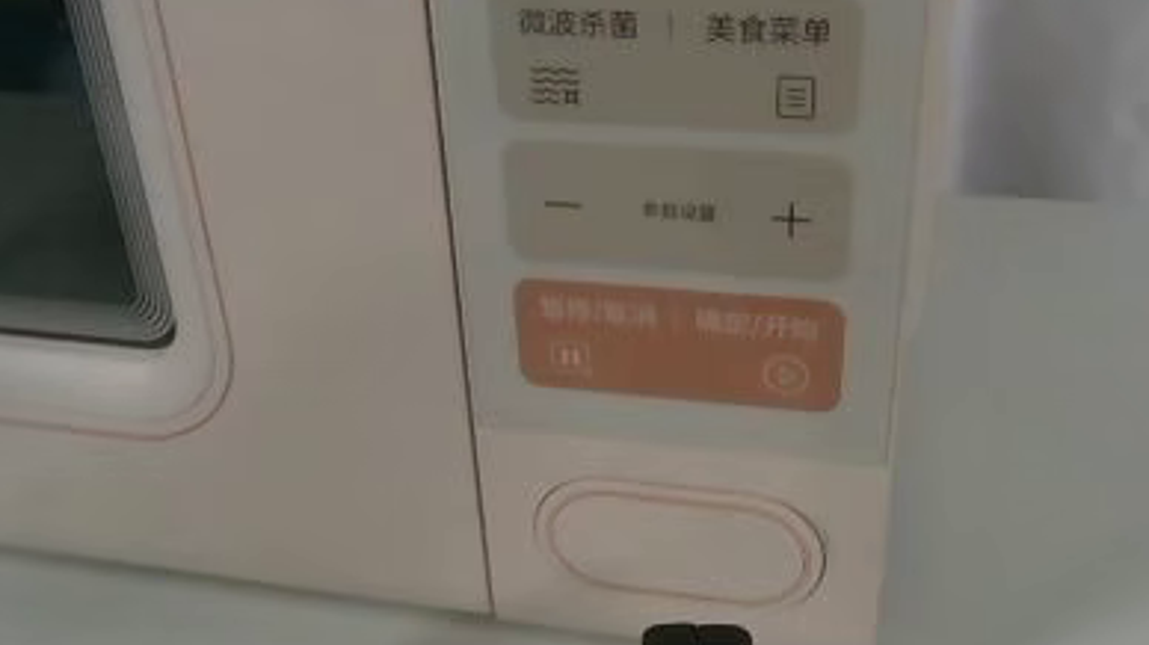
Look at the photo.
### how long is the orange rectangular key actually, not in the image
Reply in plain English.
I'd guess 5.9 centimeters.

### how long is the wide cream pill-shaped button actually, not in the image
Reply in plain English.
I'd guess 5.7 centimeters.

